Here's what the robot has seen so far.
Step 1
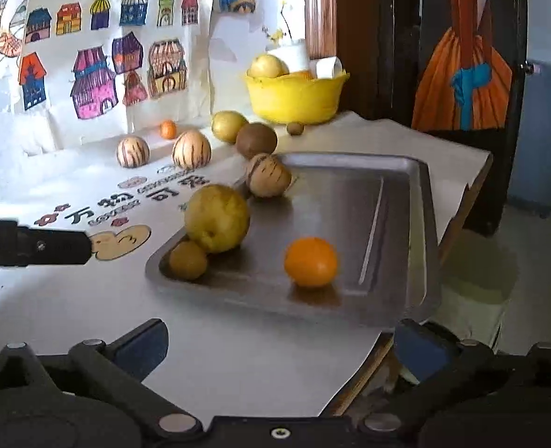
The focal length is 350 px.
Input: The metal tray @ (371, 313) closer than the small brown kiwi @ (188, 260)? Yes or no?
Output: Yes
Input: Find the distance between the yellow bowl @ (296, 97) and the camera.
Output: Approximately 58.2 centimeters
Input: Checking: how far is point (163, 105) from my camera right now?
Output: Approximately 56.5 centimeters
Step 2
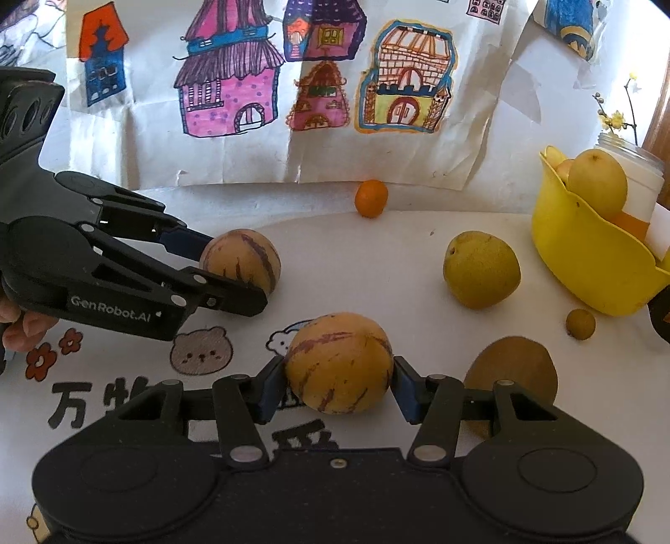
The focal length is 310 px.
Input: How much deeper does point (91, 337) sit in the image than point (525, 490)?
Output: Approximately 11.5 centimeters
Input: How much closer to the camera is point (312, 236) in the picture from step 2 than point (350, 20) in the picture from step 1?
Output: 42.9 centimeters
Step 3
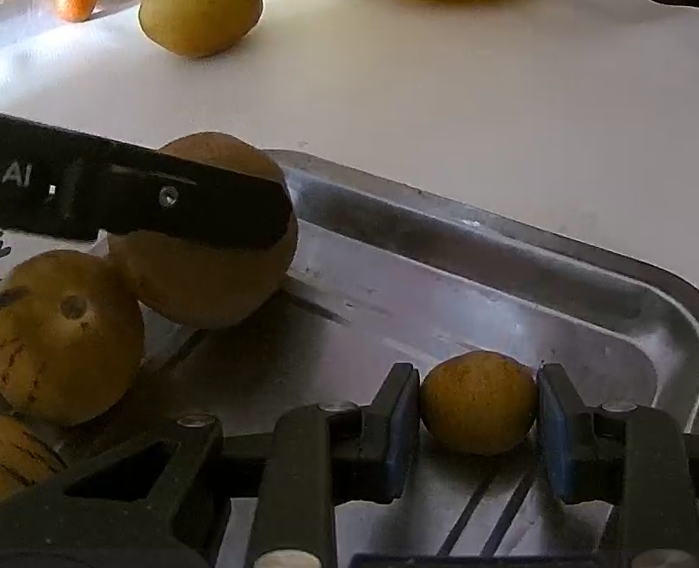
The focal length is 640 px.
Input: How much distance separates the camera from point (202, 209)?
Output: Approximately 13.8 centimeters
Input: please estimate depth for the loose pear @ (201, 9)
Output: Approximately 30.8 centimeters
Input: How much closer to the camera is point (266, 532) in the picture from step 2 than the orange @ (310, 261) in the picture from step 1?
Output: 17.6 centimeters
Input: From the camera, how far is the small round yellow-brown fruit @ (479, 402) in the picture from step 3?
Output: Approximately 12.8 centimeters
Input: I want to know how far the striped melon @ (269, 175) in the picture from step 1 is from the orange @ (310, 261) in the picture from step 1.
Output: Approximately 15.0 centimeters
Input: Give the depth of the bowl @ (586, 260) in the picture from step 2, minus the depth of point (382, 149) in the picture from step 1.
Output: -30.8 centimeters
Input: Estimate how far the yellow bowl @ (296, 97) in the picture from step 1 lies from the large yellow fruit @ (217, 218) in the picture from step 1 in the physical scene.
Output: Approximately 40.5 centimeters
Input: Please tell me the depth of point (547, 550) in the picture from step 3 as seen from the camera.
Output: Approximately 13.7 centimeters
